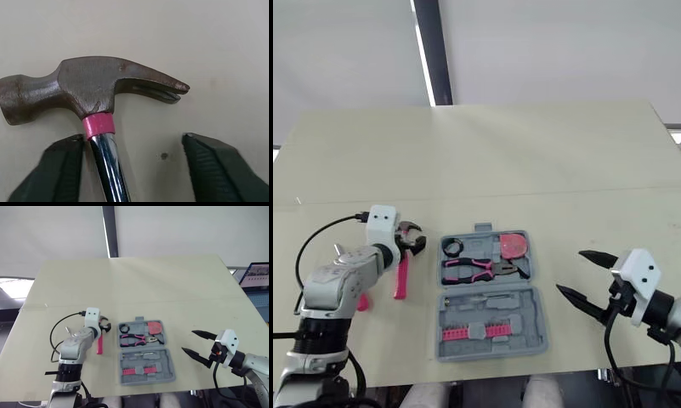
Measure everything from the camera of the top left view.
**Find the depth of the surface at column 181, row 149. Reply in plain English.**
The surface at column 181, row 149 lies at roughly 11.1cm from the camera.

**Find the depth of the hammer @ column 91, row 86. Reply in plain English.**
The hammer @ column 91, row 86 lies at roughly 10.1cm from the camera.

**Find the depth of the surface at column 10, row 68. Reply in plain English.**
The surface at column 10, row 68 lies at roughly 11.6cm from the camera.

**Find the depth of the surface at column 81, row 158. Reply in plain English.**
The surface at column 81, row 158 lies at roughly 9.8cm from the camera.

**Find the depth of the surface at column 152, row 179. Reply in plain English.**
The surface at column 152, row 179 lies at roughly 10.5cm from the camera.

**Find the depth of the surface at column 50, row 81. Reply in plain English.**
The surface at column 50, row 81 lies at roughly 10.1cm from the camera.

